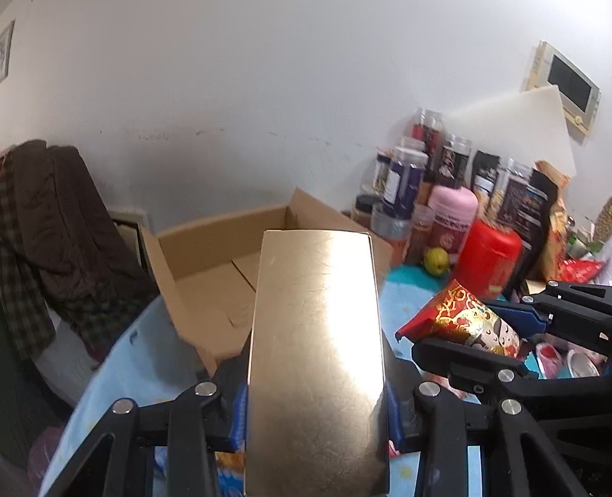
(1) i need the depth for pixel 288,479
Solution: I'd say 6.5 cm.
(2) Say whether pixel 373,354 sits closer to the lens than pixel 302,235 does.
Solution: yes
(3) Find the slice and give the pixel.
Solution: I can't tell, because I don't see any slice.
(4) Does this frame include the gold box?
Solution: yes
